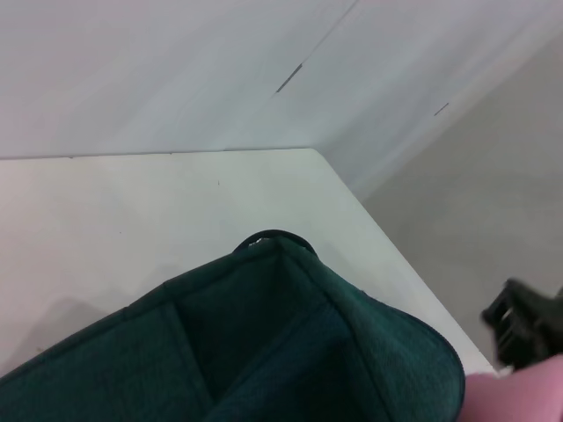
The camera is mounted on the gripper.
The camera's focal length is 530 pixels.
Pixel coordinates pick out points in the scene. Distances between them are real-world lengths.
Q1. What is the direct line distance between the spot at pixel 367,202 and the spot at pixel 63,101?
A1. Somewhere around 128.0 cm.

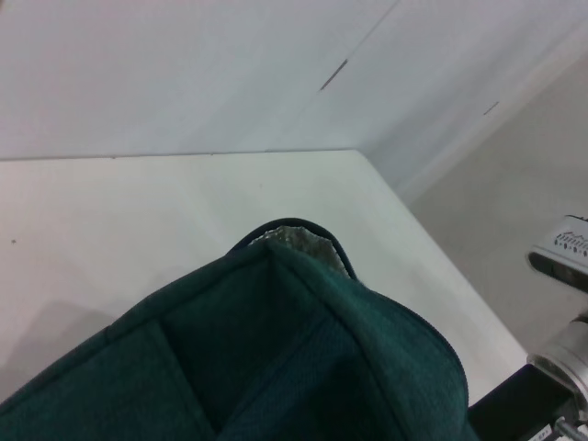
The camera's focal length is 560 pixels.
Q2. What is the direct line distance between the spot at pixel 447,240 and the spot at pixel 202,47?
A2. Somewhere around 126.0 cm.

